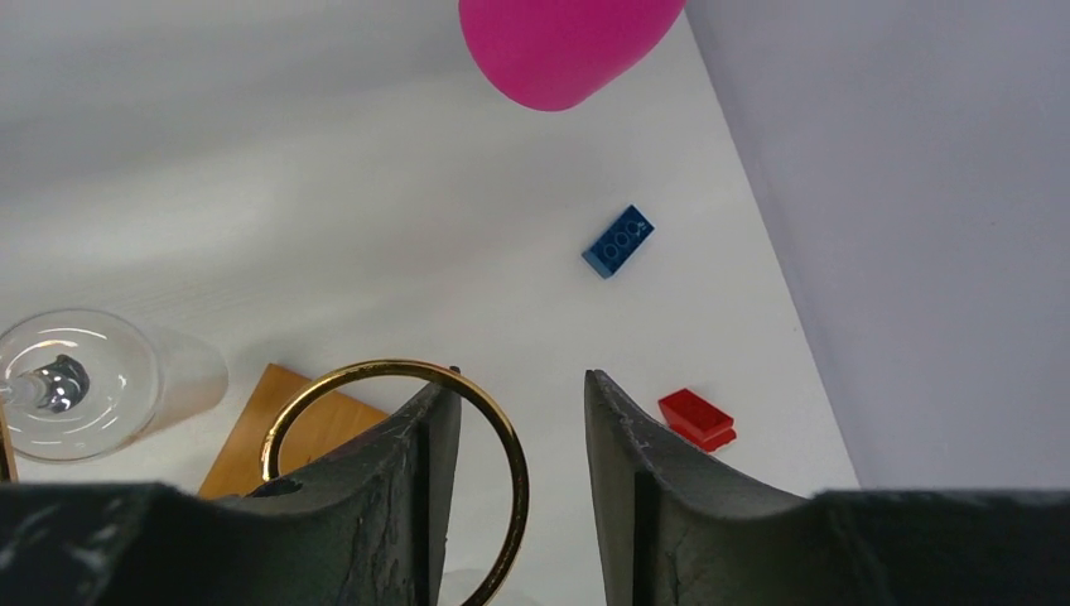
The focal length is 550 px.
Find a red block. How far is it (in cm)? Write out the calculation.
Location: (697, 419)
Edge pixels: (662, 398), (729, 441)
Size in the image = sqrt((729 - 662)^2 + (441 - 398)^2) = 80 px
Real size: about 6.8 cm
Depth = focal length * real size / size in the image = 550 * 6.8 / 80 = 46.8 cm
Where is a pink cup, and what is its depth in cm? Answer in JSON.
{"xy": [552, 47], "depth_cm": 22.2}
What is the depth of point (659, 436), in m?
0.098
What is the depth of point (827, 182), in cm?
49.9
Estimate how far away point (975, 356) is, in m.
0.426
